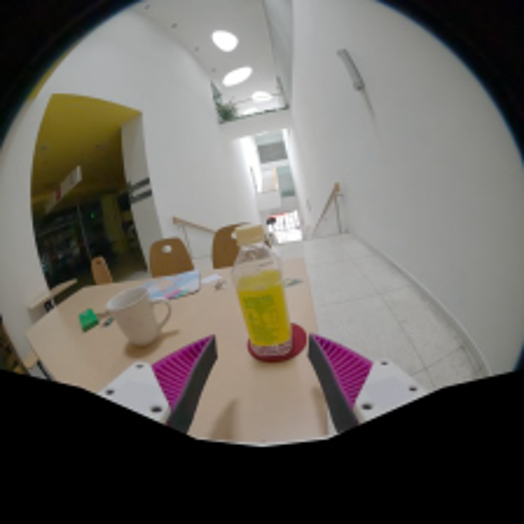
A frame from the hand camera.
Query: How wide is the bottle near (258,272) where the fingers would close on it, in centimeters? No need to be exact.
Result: 5 centimeters
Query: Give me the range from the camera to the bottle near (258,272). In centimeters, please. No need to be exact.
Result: 23 centimeters
